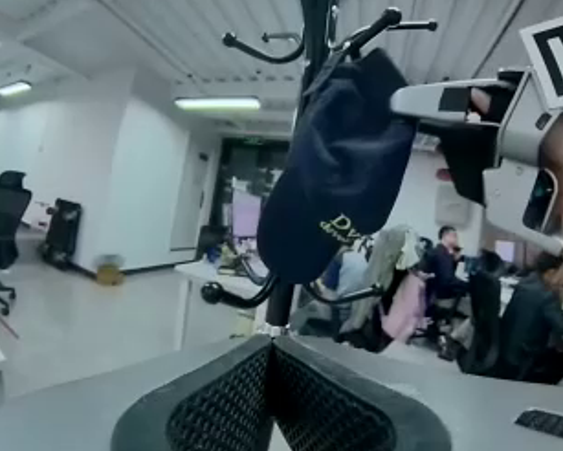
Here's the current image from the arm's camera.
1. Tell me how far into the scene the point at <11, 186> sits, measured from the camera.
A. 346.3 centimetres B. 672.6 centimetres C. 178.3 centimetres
C. 178.3 centimetres
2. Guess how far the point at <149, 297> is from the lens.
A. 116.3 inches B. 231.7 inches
A. 116.3 inches
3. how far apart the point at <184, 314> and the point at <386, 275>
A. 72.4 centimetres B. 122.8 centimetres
B. 122.8 centimetres
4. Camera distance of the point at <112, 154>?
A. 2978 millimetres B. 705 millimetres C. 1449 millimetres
A. 2978 millimetres
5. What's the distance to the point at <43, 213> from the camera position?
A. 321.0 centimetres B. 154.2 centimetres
A. 321.0 centimetres
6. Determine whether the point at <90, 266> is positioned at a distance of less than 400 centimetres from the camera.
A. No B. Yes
B. Yes
